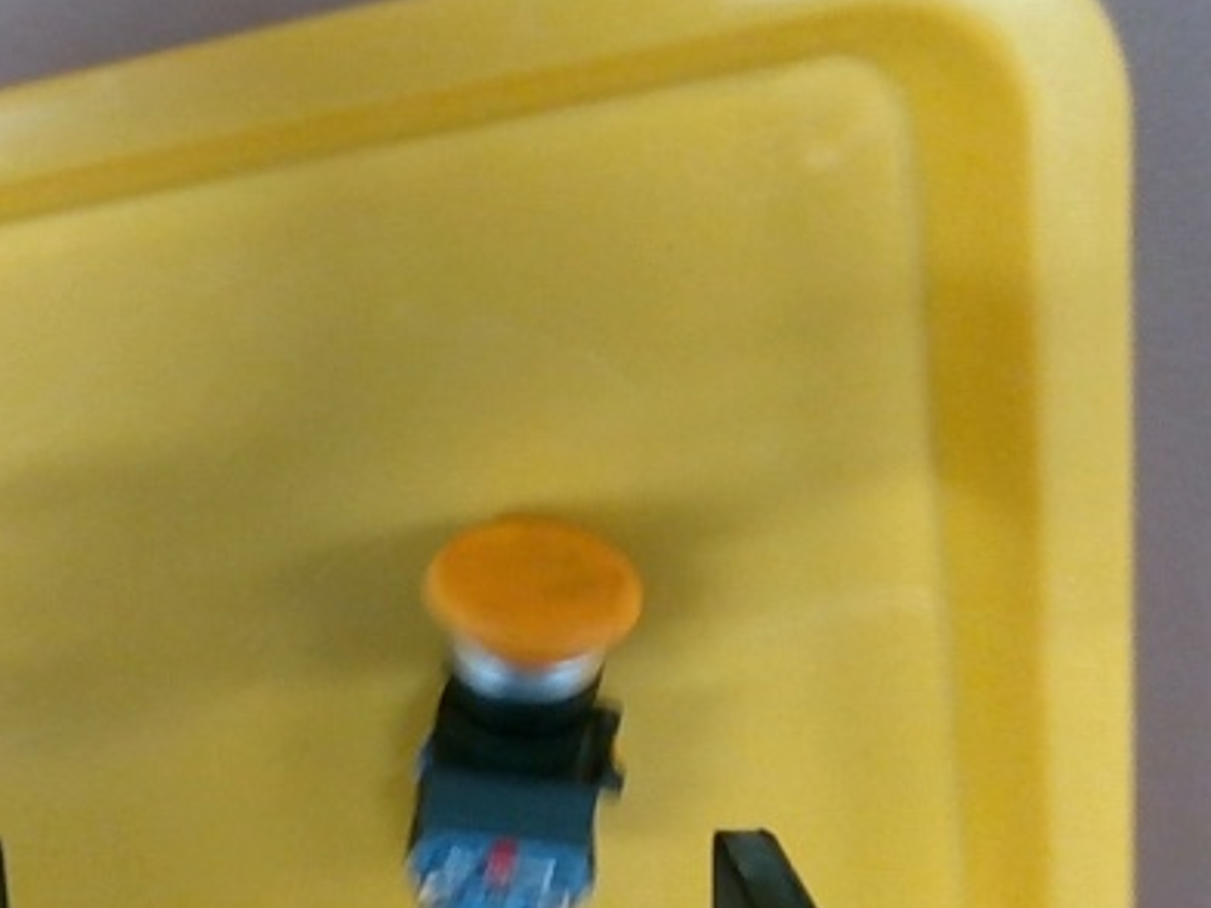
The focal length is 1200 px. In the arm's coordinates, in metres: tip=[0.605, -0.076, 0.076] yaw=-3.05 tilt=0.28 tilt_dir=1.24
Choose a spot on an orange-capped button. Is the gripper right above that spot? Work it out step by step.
Orange-capped button: at (523, 739)
Spot straight below the gripper: (429, 569)
Offset right in the image ≈ 0.020 m
Offset up in the image ≈ -0.020 m
Image right, in the arm's axes = (cos(yaw), sin(yaw)) = (cos(-3.05), sin(-3.05)) = (-0.996, -0.091)
Image up, in the arm's axes = (-sin(yaw), cos(yaw)) = (0.091, -0.996)
Move = offset right × image right + offset up × image up = 0.020 × (-0.996, -0.091) + (-0.020) × (0.091, -0.996) = (-0.022, 0.018) m
Target = tip + move = (0.605, -0.076) + (-0.022, 0.018) = (0.583, -0.058) m
Length of the move = √((-0.022)² + 0.018²) = 0.028 m
Lined up (within 0.02 m)? 0.028 ≥ 0.02, so no
